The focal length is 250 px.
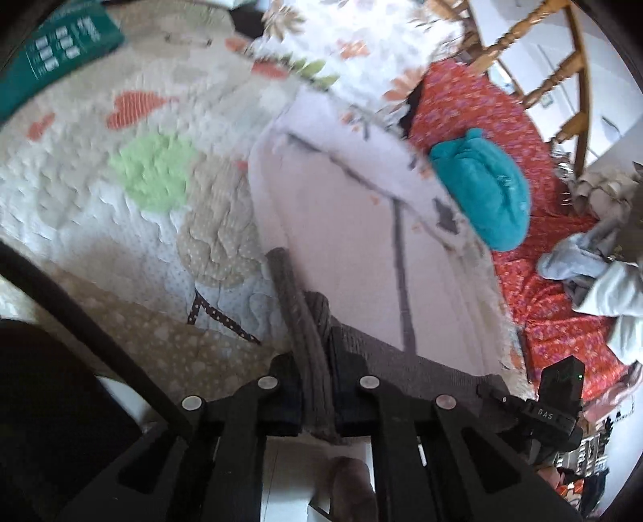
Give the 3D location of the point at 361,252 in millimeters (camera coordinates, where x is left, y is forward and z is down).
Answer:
(-42, 238, -15)

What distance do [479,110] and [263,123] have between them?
657mm

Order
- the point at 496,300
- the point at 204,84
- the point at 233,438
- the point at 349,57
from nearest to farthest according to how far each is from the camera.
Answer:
1. the point at 233,438
2. the point at 204,84
3. the point at 349,57
4. the point at 496,300

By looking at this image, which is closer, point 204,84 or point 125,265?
point 125,265

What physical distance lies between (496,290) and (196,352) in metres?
0.71

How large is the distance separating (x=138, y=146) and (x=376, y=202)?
0.28 metres

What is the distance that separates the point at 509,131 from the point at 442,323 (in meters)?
0.73

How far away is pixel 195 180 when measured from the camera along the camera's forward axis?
0.644ft

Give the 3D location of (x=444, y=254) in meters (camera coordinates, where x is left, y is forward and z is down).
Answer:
(-0.203, 0.363, -0.022)

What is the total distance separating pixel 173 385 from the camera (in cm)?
12.3

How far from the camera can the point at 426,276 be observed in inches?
11.35

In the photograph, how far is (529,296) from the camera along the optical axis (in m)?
0.58

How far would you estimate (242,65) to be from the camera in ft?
1.12

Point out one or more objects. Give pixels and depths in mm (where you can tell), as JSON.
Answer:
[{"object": "pale pink garment", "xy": [361, 225], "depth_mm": 258}, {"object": "wooden chair", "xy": [569, 68]}, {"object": "red floral cloth", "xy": [542, 281]}, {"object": "patterned quilt", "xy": [120, 200], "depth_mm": 147}, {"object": "green box", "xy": [60, 44]}, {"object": "grey ribbed hem", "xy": [313, 337]}]

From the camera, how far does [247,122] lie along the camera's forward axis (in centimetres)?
28.7

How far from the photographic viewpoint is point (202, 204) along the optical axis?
0.632ft

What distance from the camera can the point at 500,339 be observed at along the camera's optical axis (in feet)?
1.44

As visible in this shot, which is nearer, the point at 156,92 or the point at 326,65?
the point at 156,92
